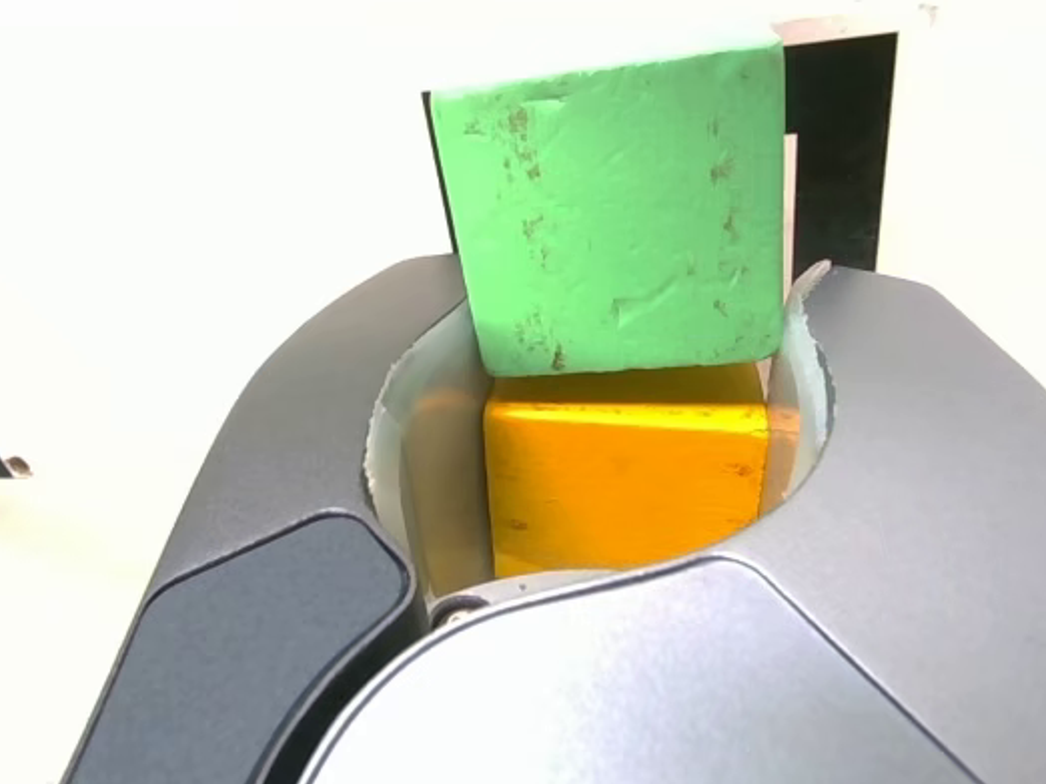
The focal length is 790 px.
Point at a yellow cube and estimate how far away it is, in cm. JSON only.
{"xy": [618, 470], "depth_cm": 10.5}
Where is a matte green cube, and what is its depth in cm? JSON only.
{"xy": [618, 193], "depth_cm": 8.9}
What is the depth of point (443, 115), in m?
0.088
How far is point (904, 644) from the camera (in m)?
0.055
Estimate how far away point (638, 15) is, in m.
0.158
